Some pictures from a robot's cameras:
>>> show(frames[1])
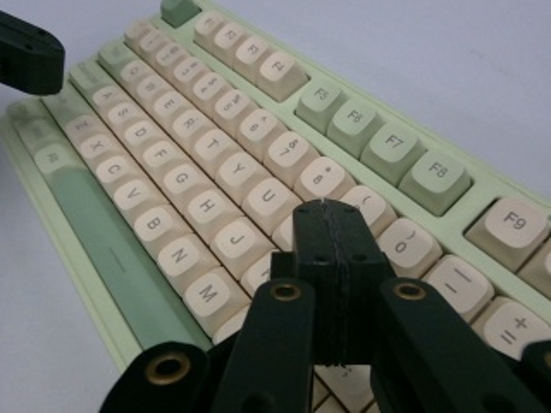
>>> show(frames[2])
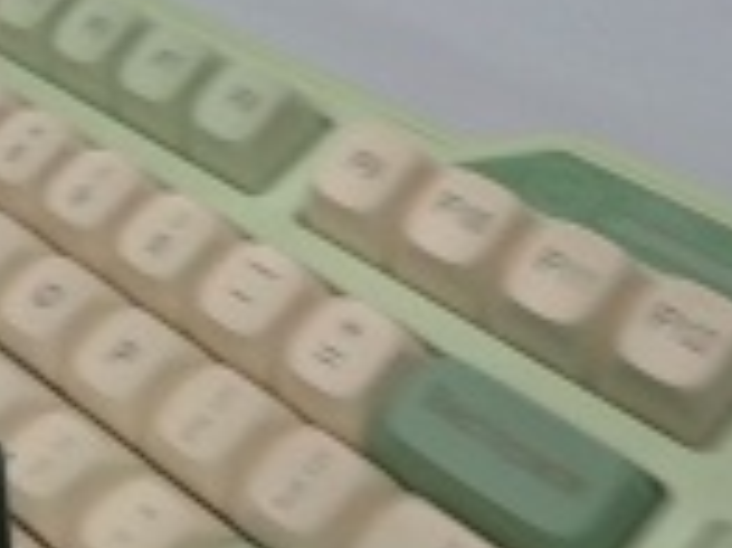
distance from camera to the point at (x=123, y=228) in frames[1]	149 mm
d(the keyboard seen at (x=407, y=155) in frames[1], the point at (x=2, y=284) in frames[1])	186 mm
